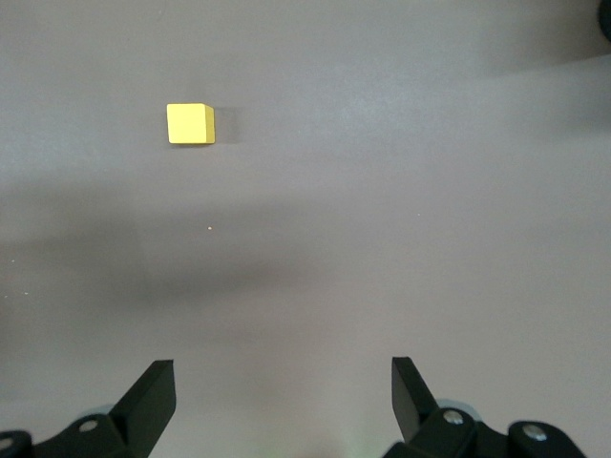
Lateral shift needed to align the end effector with the small bright yellow cube at x=189, y=119?
=> For the fingers to line up with the small bright yellow cube at x=189, y=119, the hand should shift 13.8cm left.
Please tell me how far I should go up or down in the gripper frame to center on the small bright yellow cube at x=189, y=119.
=> In the eye-in-hand camera, the up/down gap between the gripper's aim and the small bright yellow cube at x=189, y=119 is 16.5cm up.
Along the approach axis, how far is the small bright yellow cube at x=189, y=119 ahead of the jaws?
=> The approach-axis offset between the TCP and the small bright yellow cube at x=189, y=119 is 33.1cm.
